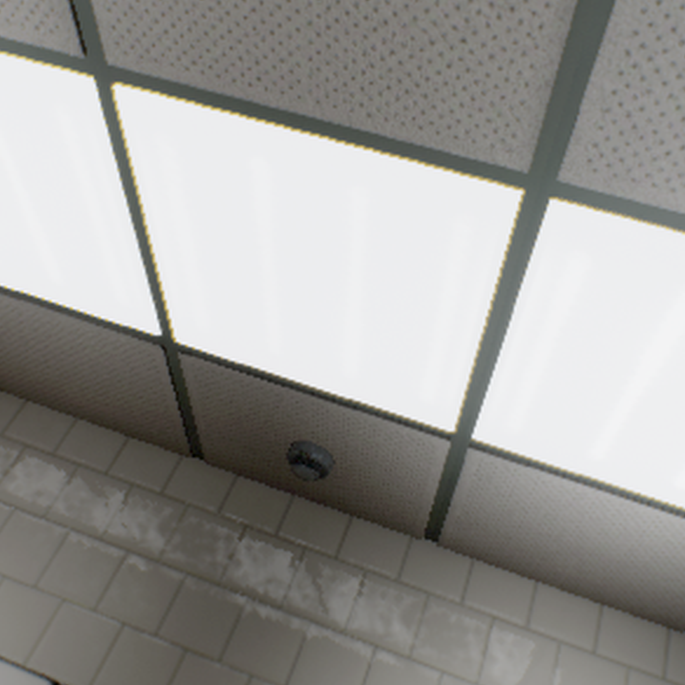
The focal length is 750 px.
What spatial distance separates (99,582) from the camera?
2799mm

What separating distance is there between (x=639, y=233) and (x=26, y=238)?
5.76ft

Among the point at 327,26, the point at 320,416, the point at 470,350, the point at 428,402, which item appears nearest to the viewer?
the point at 327,26

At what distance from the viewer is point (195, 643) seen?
267 centimetres

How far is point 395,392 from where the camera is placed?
223 centimetres

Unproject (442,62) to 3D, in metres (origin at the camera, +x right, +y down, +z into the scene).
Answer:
(0.18, -0.51, 1.37)

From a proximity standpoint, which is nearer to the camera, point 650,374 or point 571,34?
point 571,34

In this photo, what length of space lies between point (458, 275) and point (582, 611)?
167 centimetres

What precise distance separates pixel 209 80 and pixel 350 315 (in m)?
0.71

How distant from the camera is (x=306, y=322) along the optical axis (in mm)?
2122

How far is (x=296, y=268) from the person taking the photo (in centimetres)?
196

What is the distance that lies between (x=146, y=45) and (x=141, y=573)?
77.5 inches

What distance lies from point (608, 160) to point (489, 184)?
24 cm

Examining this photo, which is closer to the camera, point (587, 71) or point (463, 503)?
point (587, 71)

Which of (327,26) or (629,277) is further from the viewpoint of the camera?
(629,277)

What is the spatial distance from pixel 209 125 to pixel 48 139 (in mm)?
509

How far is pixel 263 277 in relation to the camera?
6.68ft

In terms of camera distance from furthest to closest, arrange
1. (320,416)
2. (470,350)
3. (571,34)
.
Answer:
1. (320,416)
2. (470,350)
3. (571,34)

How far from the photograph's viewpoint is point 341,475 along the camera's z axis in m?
2.76

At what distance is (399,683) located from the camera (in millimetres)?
2609

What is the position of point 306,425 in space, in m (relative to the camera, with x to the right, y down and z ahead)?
(-0.12, 0.29, 2.57)

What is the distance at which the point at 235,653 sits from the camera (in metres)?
2.66

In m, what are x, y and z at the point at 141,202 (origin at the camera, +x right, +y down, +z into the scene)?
(-0.52, -0.37, 1.98)
